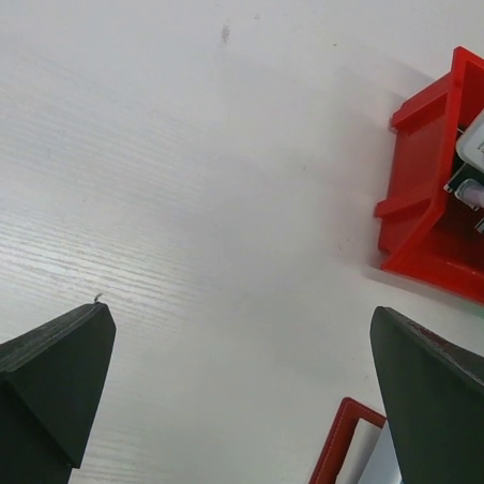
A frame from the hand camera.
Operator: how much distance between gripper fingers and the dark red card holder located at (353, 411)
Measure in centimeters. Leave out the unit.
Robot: 25.0
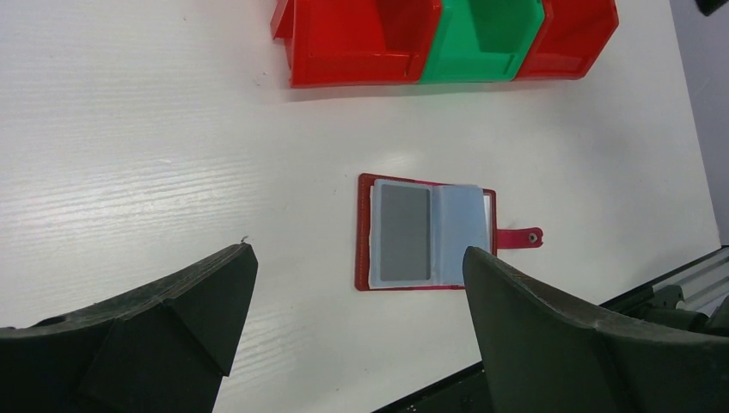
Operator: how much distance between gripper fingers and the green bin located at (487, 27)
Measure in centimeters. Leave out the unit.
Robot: 35.3
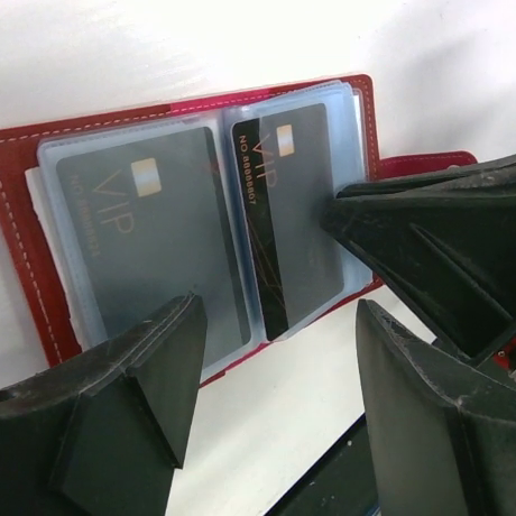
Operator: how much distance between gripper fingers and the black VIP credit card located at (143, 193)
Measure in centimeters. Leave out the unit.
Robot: 5.6
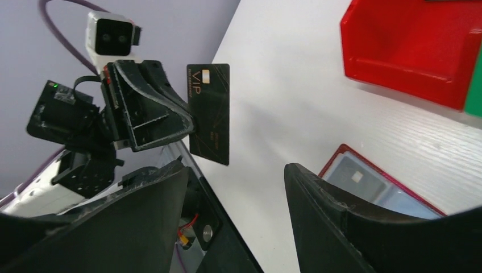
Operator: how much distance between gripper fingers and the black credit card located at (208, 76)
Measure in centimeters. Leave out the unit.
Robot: 9.2
